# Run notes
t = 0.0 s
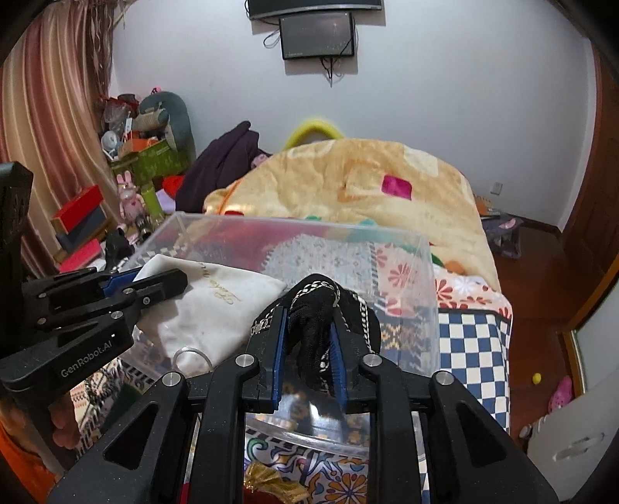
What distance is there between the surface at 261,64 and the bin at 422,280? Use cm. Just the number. 153.0
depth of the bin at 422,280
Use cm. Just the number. 15.5
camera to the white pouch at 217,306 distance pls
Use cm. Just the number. 16.1
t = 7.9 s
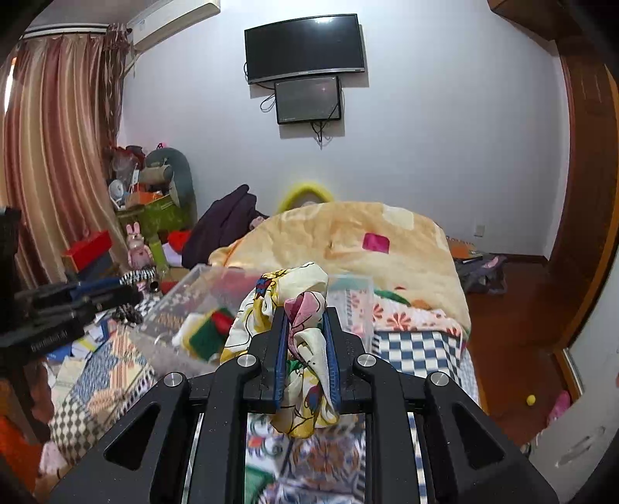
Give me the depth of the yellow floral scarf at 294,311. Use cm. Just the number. 11.7
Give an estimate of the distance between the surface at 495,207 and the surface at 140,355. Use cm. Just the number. 201.7
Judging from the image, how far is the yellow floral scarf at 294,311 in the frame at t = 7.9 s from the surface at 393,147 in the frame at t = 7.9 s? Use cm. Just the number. 150.5
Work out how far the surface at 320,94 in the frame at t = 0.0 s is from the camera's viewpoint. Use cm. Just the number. 116.2
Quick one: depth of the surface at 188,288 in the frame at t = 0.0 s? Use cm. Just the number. 15.9
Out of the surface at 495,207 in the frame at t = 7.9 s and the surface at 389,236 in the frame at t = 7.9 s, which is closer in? surface at 389,236 in the frame at t = 7.9 s
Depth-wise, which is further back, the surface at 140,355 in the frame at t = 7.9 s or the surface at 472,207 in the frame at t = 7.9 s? surface at 472,207 in the frame at t = 7.9 s
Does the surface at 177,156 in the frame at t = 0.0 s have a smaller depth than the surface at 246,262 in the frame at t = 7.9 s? No.
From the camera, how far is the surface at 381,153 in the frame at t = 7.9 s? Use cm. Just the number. 134.9
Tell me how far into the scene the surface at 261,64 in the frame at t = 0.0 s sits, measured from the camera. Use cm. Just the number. 107.6
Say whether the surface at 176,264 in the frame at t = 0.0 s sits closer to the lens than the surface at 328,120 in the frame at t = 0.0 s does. Yes.
